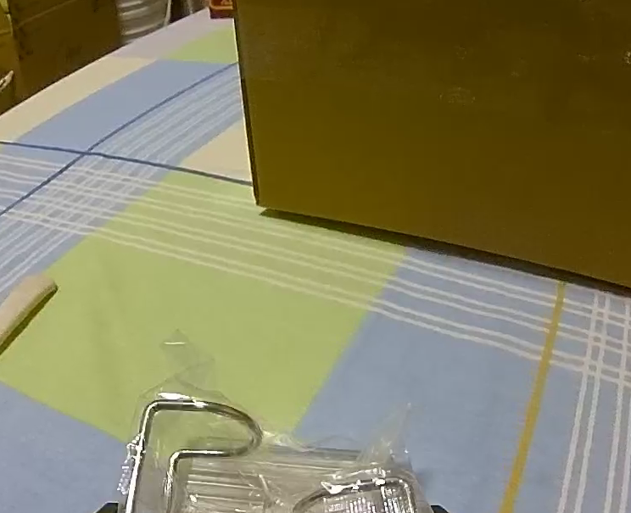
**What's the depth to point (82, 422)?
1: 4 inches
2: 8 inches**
2

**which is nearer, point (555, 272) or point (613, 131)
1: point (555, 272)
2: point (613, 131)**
2

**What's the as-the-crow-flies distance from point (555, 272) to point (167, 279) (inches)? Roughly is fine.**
7 inches

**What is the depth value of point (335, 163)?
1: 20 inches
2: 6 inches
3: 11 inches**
3

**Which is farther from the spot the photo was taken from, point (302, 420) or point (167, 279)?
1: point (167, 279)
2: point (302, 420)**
1

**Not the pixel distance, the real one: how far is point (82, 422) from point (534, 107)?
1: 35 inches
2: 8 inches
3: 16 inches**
2

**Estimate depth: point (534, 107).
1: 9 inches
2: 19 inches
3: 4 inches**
1

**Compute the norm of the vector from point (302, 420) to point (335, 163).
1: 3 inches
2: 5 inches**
2

